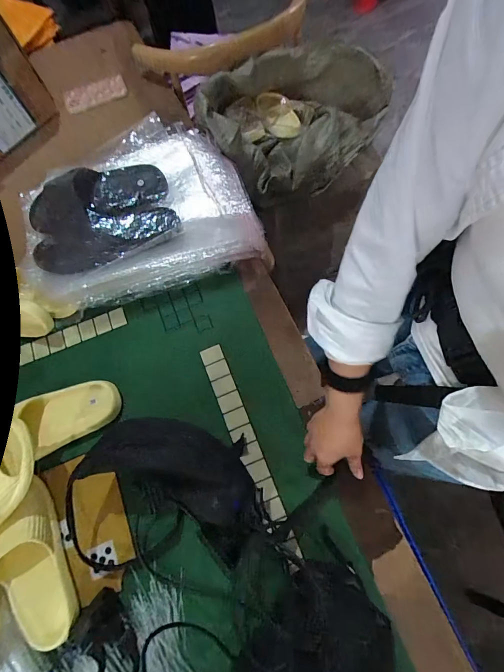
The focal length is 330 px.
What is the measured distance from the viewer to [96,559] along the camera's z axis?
1.677 ft

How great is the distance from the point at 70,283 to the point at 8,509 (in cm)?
35.4

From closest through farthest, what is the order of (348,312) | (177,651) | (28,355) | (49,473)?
(348,312) < (177,651) < (49,473) < (28,355)

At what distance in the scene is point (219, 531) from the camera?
505 millimetres

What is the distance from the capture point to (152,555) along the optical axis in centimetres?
51.0

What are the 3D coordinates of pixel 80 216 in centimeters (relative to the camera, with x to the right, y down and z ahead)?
(-29.7, -20.6, 57.8)

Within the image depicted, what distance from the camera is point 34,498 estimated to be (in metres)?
0.528

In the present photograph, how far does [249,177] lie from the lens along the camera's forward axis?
791 millimetres

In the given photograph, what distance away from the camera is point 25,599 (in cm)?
48.2

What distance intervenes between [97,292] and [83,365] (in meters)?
0.137

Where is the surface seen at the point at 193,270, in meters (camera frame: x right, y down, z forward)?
(-0.108, -0.121, 0.617)

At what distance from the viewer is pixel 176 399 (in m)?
0.584

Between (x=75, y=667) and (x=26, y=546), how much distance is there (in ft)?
0.577

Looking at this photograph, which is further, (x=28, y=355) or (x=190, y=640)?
(x=28, y=355)

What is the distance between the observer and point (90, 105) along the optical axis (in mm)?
805

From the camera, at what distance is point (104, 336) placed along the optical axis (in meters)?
0.627

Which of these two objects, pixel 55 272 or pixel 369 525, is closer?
pixel 369 525

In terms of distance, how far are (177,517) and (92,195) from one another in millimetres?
552

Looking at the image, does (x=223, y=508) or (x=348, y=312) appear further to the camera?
(x=223, y=508)

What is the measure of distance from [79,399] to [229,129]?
60.9 centimetres

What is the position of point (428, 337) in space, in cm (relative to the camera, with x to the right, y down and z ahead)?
(17.7, 0.1, 33.5)

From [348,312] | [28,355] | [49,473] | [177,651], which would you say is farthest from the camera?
[28,355]

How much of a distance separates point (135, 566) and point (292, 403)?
13.71 inches
